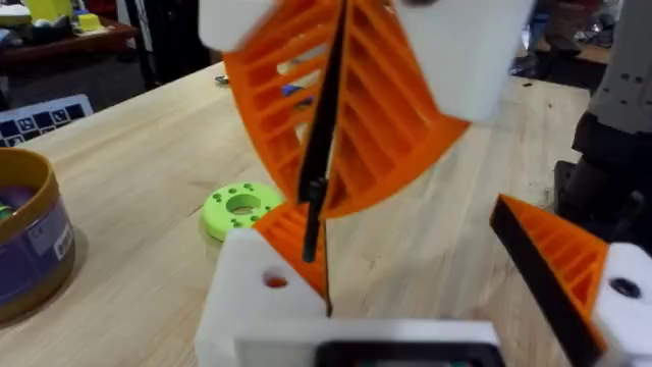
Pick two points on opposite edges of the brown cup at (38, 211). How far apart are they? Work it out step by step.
Physical size ~ 13.2 cm
Opposite edges: (38, 154), (38, 305)
Size in the image = 305 - 154 = 151 px
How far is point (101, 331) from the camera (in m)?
0.30
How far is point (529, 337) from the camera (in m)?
0.32
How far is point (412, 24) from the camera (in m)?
0.10
